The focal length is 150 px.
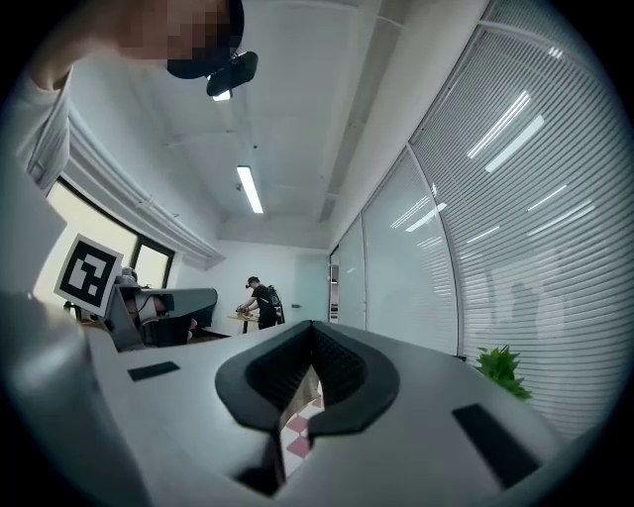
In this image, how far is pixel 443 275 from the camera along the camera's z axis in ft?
2.33

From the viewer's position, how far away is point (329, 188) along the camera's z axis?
318.2 centimetres

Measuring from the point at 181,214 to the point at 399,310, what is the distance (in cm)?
374.0

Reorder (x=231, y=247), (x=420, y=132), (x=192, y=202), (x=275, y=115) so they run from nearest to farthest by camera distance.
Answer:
(x=420, y=132), (x=275, y=115), (x=192, y=202), (x=231, y=247)

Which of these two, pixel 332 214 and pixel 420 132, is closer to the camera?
pixel 420 132

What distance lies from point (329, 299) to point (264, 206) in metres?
2.91

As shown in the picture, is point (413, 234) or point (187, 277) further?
point (187, 277)

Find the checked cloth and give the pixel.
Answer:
(296, 434)

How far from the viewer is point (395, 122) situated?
1.09 m

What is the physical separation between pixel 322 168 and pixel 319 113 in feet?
3.26

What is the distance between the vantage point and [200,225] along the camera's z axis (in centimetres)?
294.8

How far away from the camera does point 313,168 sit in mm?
2616

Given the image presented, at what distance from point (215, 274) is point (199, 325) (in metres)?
1.32

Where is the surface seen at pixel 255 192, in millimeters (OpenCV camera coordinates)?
(-1063, -993, 2346)

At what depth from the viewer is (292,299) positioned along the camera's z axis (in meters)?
3.48

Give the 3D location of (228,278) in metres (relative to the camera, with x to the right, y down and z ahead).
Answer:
(-2.261, 0.707, 3.438)

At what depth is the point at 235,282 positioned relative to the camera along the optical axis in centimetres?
343.4

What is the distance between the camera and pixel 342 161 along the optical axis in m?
2.49
